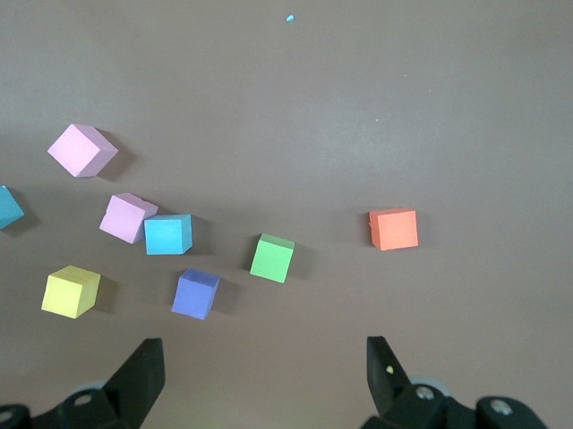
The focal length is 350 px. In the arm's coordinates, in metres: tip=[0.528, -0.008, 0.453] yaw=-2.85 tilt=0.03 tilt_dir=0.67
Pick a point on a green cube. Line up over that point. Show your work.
Green cube: at (271, 258)
Where the gripper would land: (288, 216)
Offset right in the picture ≈ -0.026 m
Offset up in the picture ≈ -0.062 m
Picture right, in the arm's axes = (cos(yaw), sin(yaw)) = (cos(-2.85), sin(-2.85)) = (-0.958, -0.287)
Picture up, in the arm's axes = (-sin(yaw), cos(yaw)) = (0.287, -0.958)
Move = offset right × picture right + offset up × picture up = -0.026 × (-0.958, -0.287) + (-0.062) × (0.287, -0.958) = (0.007, 0.067) m
New position = tip + move = (0.528, -0.008) + (0.007, 0.067) = (0.535, 0.059) m
Length of the move = √(0.007² + 0.067²) = 0.067 m
Already lined up (within 0.02 m)? 0.067 ≥ 0.02, so no
